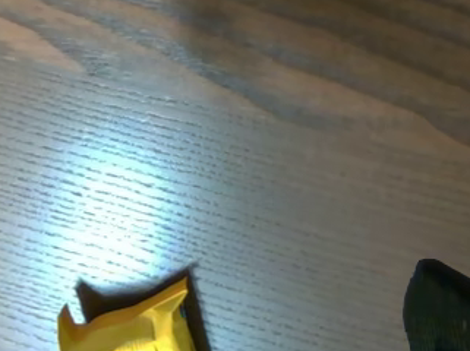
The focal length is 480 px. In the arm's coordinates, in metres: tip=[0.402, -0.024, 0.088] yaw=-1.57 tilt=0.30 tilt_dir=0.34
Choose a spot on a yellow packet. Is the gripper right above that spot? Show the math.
Yellow packet: pixel (132, 341)
Where the gripper would land: (206, 153)
Offset right in the picture ≈ -0.026 m
Offset up in the picture ≈ -0.071 m
Picture right, in the arm's axes = (cos(yaw), sin(yaw)) = (cos(-1.57), sin(-1.57)) = (0.001, -1.000)
Picture up, in the arm's axes = (-sin(yaw), cos(yaw)) = (1.000, 0.001)
Move = offset right × picture right + offset up × picture up = -0.026 × (0.001, -1.000) + (-0.071) × (1.000, 0.001) = (-0.071, 0.026) m
Goal = tip + move = (0.402, -0.024) + (-0.071, 0.026) = (0.331, 0.002) m
Distance to move = √((-0.071)² + 0.026²) = 0.076 m
Lined up (within 0.02 m)? 0.076 ≥ 0.02, so no
